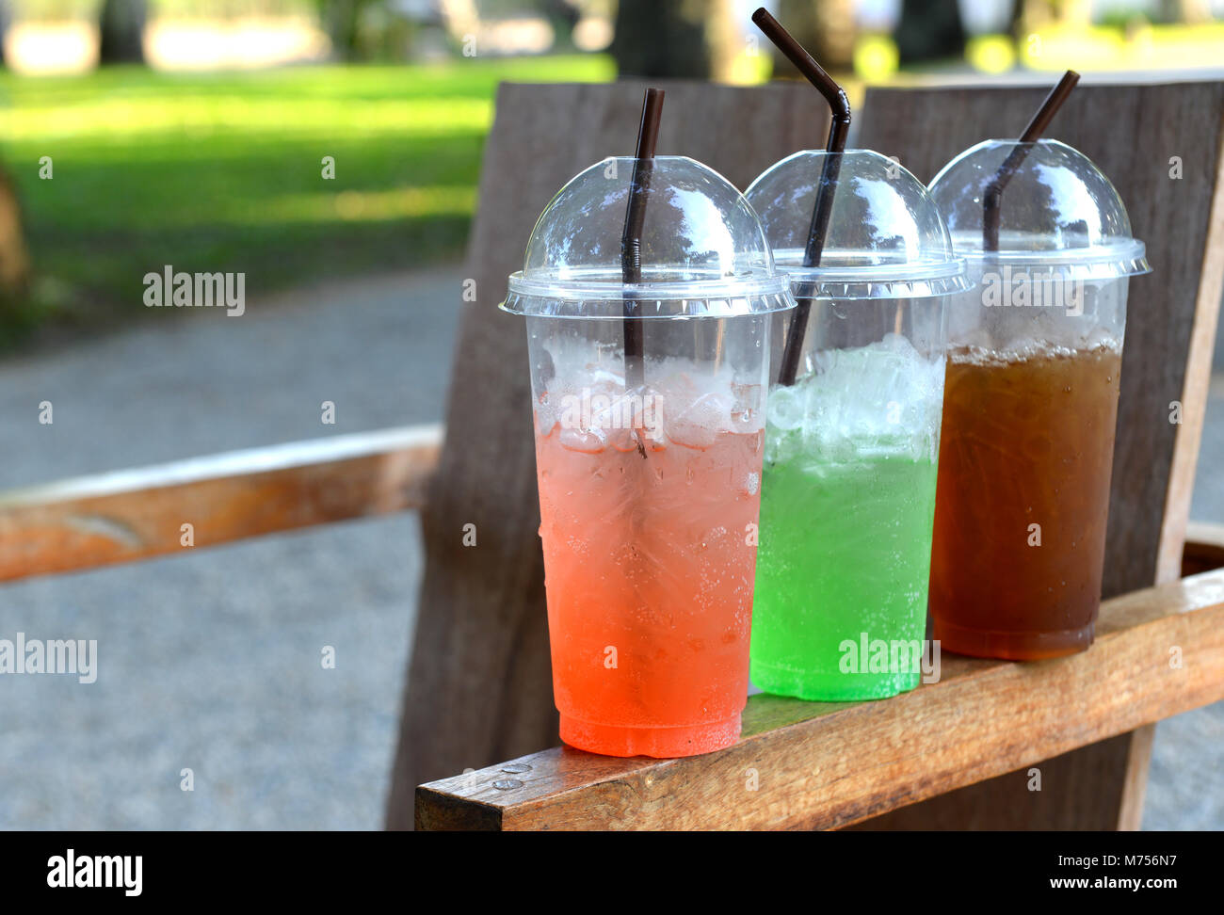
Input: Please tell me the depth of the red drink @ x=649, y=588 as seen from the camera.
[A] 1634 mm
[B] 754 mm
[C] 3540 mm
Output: B
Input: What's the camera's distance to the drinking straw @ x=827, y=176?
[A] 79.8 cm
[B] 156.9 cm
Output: A
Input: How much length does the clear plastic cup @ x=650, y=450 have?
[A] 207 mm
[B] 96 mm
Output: A
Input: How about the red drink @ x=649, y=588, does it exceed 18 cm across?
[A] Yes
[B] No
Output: B
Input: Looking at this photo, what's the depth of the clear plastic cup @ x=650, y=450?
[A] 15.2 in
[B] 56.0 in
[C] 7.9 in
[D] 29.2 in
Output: D
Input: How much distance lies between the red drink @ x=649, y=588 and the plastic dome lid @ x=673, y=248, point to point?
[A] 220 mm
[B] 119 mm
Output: B
